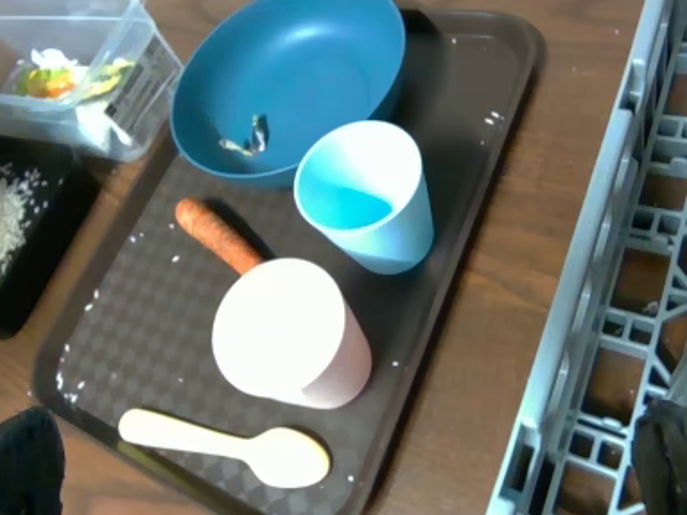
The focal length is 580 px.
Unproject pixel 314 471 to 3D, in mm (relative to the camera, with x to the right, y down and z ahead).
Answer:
(-17, 126, 348)

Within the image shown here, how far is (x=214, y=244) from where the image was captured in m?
0.43

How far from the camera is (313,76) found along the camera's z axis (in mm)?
499

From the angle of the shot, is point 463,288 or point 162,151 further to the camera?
point 162,151

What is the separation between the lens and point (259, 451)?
36.5 cm

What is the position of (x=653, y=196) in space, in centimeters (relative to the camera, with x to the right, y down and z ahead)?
(18.5, -3.7, 34.7)

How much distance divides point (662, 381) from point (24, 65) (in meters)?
0.74

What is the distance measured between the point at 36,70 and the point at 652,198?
0.56 m

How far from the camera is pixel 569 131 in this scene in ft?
1.30

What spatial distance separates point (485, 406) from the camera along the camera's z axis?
1.112ft

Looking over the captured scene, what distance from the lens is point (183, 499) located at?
1.244ft

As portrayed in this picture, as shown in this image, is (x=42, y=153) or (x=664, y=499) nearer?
(x=664, y=499)

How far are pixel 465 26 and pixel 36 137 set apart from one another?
0.42 meters

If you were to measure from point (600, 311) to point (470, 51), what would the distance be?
0.795 feet

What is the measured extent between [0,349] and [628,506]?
0.48 metres

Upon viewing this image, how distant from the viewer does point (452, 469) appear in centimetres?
33.1

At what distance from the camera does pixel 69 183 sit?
0.51 m

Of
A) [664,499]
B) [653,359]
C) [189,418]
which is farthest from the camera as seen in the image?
[189,418]

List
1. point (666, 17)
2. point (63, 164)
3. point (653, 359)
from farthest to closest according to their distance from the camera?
point (63, 164) > point (666, 17) > point (653, 359)

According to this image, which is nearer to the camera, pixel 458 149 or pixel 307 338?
pixel 307 338

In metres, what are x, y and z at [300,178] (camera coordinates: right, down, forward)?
(-0.026, -0.047, 0.347)

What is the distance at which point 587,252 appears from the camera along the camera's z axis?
25.6 cm

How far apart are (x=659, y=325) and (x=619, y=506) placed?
3.72 inches
